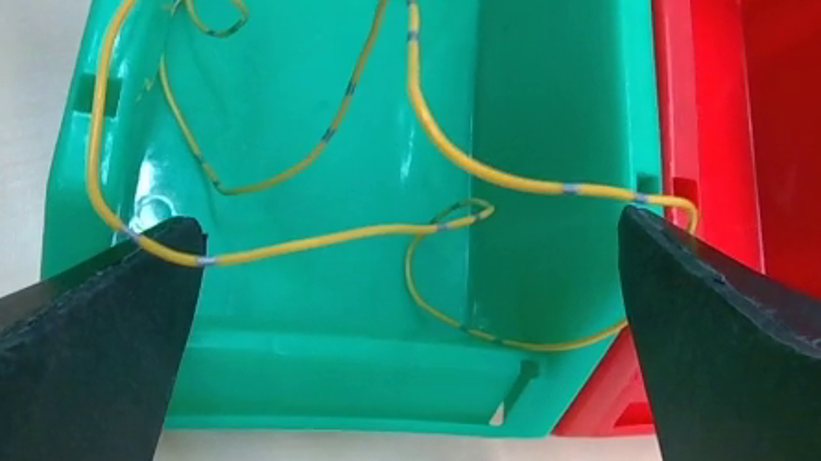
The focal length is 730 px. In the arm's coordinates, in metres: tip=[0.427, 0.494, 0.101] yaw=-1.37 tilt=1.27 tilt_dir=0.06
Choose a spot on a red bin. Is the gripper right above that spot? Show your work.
Red bin: at (818, 128)
Going straight down, the gripper lands at: (319, 279)
Error right in the picture ≈ 0.166 m
Error up in the picture ≈ 0.056 m
Picture right, in the arm's axes = (cos(yaw), sin(yaw)) = (cos(-1.37), sin(-1.37)) = (0.199, -0.980)
Picture up, in the arm's axes = (-sin(yaw), cos(yaw)) = (0.980, 0.199)
Move = error right × picture right + error up × picture up = 0.166 × (0.199, -0.980) + 0.056 × (0.980, 0.199) = (0.088, -0.152) m
Target = tip + move = (0.427, 0.494) + (0.088, -0.152) = (0.515, 0.342) m
Distance to move = √(0.088² + (-0.152)²) = 0.176 m
Lined up (within 0.02 m)? 0.176 ≥ 0.02, so no
